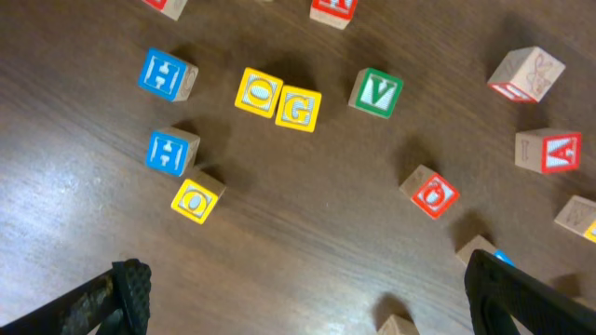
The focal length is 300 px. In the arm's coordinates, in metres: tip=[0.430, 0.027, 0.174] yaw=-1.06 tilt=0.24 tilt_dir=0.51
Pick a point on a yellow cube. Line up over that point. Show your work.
Yellow cube: at (259, 89)
Spot straight below the gripper: (297, 160)
Error right in the image ≈ -0.030 m
Error up in the image ≈ 0.061 m
Image right, in the arm's axes = (cos(yaw), sin(yaw)) = (cos(-1.06), sin(-1.06)) = (0.489, -0.872)
Image up, in the arm's axes = (-sin(yaw), cos(yaw)) = (0.872, 0.489)
Move = error right · image right + error up · image up = -0.030 · (0.489, -0.872) + 0.061 · (0.872, 0.489) = (0.039, 0.056) m
New position = tip + move = (0.430, 0.027) + (0.039, 0.056) = (0.469, 0.083) m
Distance to move = √(0.039² + 0.056²) = 0.068 m
Lined up before the move (within 0.02 m)? 0.068 ≥ 0.02, so no
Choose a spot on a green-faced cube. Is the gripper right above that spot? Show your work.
Green-faced cube: at (377, 87)
Spot straight below the gripper: (297, 160)
Error right in the image ≈ 0.060 m
Error up in the image ≈ 0.065 m
Image right, in the arm's axes = (cos(yaw), sin(yaw)) = (cos(-1.06), sin(-1.06)) = (0.489, -0.872)
Image up, in the arm's axes = (-sin(yaw), cos(yaw)) = (0.872, 0.489)
Move = error right · image right + error up · image up = 0.060 · (0.489, -0.872) + 0.065 · (0.872, 0.489) = (0.086, -0.021) m
New position = tip + move = (0.430, 0.027) + (0.086, -0.021) = (0.516, 0.006) m
Distance to move = √(0.086² + (-0.021)²) = 0.089 m
Lined up (within 0.02 m)? 0.089 ≥ 0.02, so no
